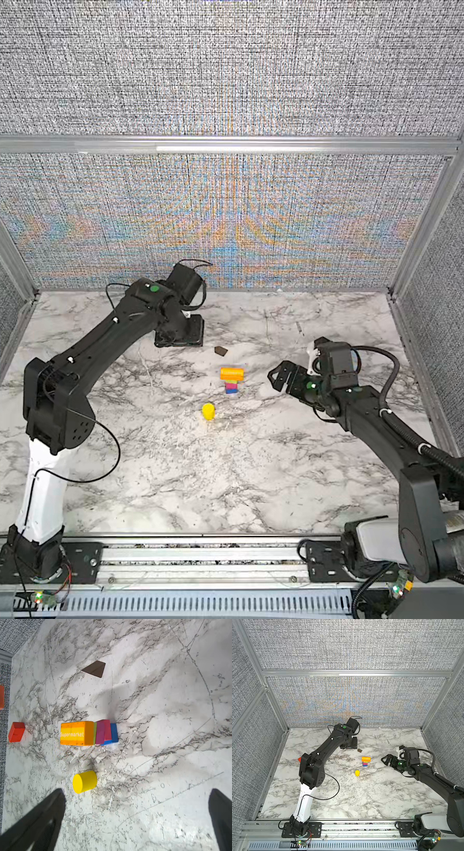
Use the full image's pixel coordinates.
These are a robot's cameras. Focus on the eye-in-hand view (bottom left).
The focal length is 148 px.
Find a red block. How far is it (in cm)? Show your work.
Position in the image: (16, 732)
Edge pixels: (13, 742), (19, 722)
Apparent size = sqrt((19 - 13)^2 + (742 - 722)^2) = 21 px
Physical size ≈ 6.9 cm
Depth = focal length * physical size / apparent size = 148 * 6.9 / 21 = 48.6 cm
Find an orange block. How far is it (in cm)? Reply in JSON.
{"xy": [76, 733], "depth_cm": 18.6}
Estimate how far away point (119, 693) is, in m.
0.253
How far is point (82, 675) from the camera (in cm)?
32.1
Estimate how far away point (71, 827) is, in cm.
30.1
